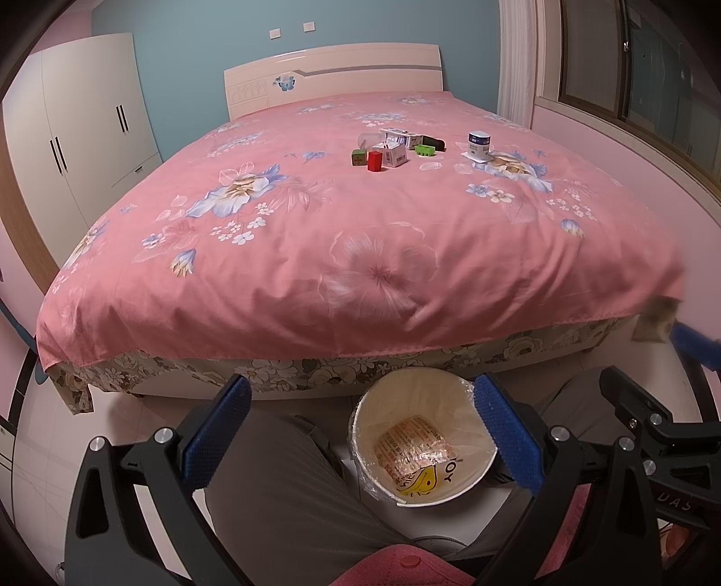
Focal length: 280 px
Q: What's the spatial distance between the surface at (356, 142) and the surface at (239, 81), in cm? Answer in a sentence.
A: Between the surface at (356, 142) and the surface at (239, 81), the distance is 191.5 cm.
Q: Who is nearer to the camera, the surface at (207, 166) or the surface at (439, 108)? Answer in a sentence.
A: In this photo, of the surface at (207, 166) and the surface at (439, 108), the one closer to the camera is the surface at (207, 166).
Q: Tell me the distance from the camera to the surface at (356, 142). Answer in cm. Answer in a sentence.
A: The photo places the surface at (356, 142) at a depth of 68.5 cm.
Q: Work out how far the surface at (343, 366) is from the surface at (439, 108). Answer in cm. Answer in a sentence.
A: A string stretched from the surface at (343, 366) to the surface at (439, 108) would measure 135.4 cm.
